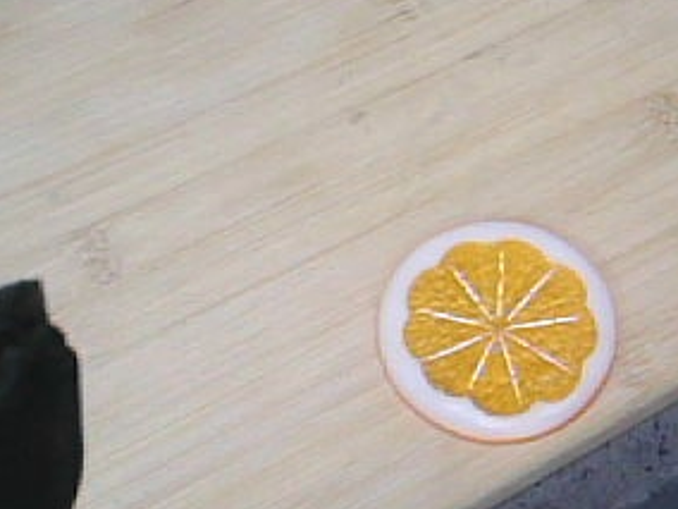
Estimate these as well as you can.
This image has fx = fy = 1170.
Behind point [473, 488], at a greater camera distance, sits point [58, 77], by 0.07 meters.
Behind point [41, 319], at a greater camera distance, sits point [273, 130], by 0.22 meters.
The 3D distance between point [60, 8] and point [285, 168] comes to 0.09 meters.
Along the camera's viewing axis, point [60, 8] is 0.35 meters out.
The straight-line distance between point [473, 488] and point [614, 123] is 0.11 meters.
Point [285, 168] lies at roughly 0.32 meters from the camera.
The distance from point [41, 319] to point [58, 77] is 0.25 meters.
